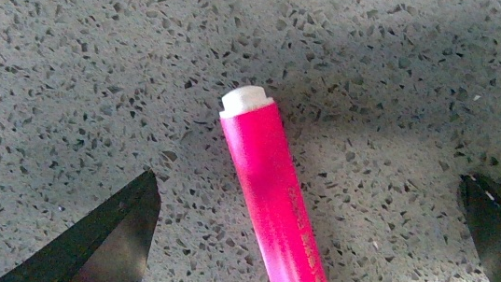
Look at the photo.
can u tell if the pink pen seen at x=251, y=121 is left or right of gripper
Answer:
Left
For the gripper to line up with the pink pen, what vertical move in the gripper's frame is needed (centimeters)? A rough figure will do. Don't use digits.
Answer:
Up: two centimetres
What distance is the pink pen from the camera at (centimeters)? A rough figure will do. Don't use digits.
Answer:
Nine centimetres
